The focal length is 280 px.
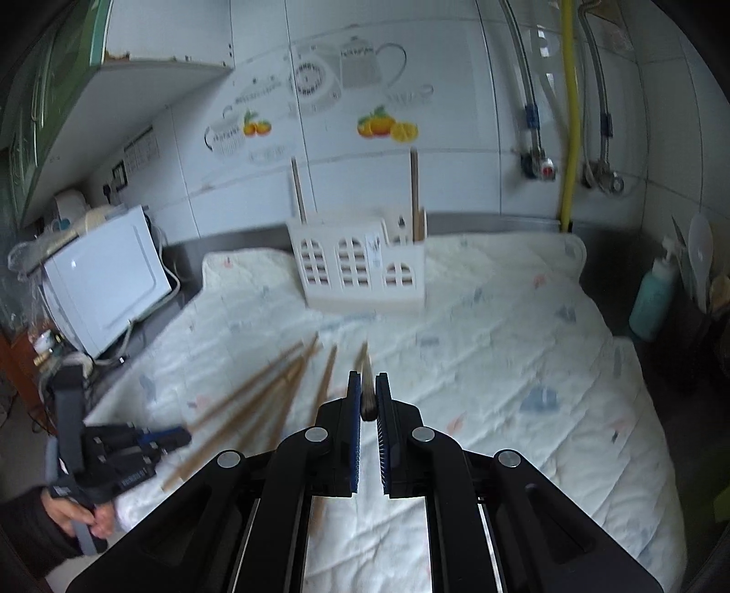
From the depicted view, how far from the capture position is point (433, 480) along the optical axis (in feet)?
0.20

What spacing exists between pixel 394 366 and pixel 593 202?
1.482 feet

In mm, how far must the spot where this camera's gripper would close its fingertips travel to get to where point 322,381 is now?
195

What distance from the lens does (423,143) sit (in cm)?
39.0

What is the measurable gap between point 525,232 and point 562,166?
145 mm

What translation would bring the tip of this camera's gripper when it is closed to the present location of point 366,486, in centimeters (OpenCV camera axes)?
(0.1, 11.1, 7.2)

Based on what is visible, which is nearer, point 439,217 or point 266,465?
point 266,465

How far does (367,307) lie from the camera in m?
0.41

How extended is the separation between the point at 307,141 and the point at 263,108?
0.388 feet

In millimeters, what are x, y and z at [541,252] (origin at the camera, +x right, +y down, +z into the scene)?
(300, -98, 400)

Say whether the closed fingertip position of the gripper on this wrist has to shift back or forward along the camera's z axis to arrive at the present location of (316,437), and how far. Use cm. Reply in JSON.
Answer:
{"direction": "back", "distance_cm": 5.3}

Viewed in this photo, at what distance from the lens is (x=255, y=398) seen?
0.30 metres

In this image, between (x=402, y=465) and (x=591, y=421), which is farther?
(x=591, y=421)

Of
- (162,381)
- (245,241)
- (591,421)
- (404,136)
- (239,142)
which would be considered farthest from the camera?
(245,241)

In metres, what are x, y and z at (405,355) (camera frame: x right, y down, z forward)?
(0.050, 0.055, 0.333)

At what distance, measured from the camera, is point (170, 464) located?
0.22m

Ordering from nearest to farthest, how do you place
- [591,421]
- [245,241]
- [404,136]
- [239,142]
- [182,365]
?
[591,421] < [182,365] < [404,136] < [239,142] < [245,241]

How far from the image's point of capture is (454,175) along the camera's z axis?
408mm

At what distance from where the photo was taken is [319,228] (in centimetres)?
36.4

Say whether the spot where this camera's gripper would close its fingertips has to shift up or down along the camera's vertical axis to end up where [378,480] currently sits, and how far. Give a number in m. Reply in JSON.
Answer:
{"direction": "down", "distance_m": 0.106}

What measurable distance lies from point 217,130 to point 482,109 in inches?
19.86

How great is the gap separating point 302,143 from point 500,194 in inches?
14.02

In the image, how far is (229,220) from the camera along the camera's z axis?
21.72 inches

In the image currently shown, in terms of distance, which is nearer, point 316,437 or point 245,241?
point 316,437

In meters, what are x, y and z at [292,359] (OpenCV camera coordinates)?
(-0.092, 0.063, 0.350)

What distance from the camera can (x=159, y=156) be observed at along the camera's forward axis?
0.48 m

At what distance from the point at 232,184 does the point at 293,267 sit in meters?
0.23
